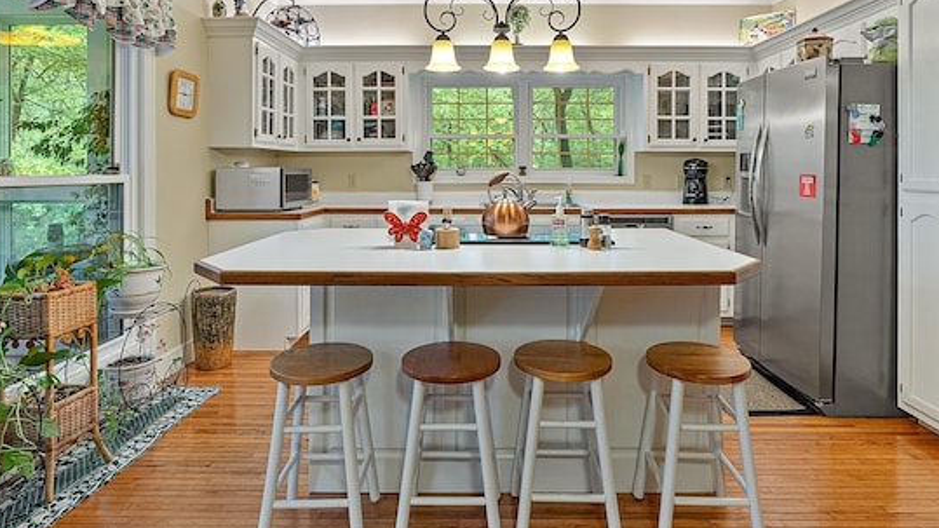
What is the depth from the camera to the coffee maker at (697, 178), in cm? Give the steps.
Opposite edges: (695, 157), (695, 204)
Physical span across the view ≈ 37.6 cm
Span in pixels = 204 − 157 = 47 px
Focal length ≈ 590 px
Depth = focal length × physical span / span in pixels = 590 × 37.6 / 47 = 472.0 cm
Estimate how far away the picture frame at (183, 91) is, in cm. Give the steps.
Opposite edges: (184, 70), (181, 118)
Physical span across the view ≈ 28.2 cm
Span in pixels = √((184 − 181)² + (118 − 70)²) = 48 px
Depth = focal length × physical span / span in pixels = 590 × 28.2 / 48 = 346.6 cm
